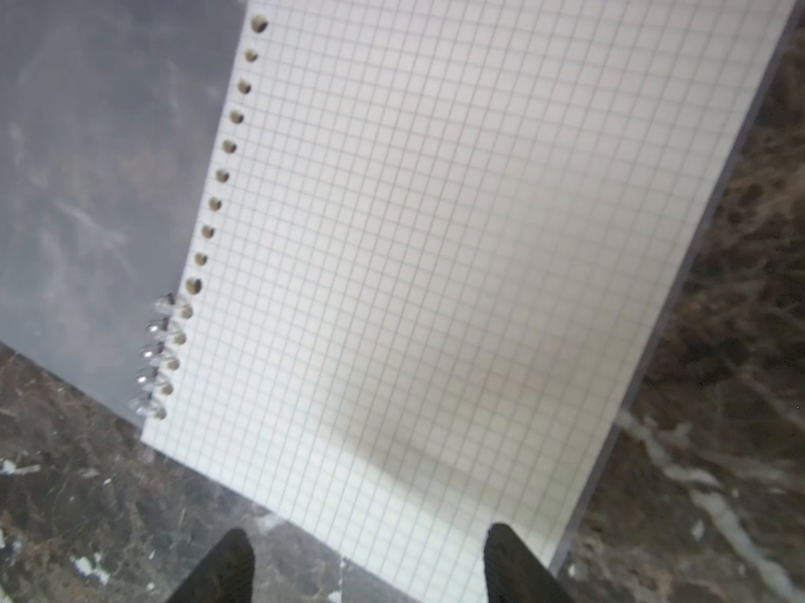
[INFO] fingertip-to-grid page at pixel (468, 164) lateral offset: Right: 1.2 inches.
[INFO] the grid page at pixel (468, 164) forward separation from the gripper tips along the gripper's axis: 2.4 inches.
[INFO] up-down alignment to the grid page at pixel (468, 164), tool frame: Up: 3.1 inches.
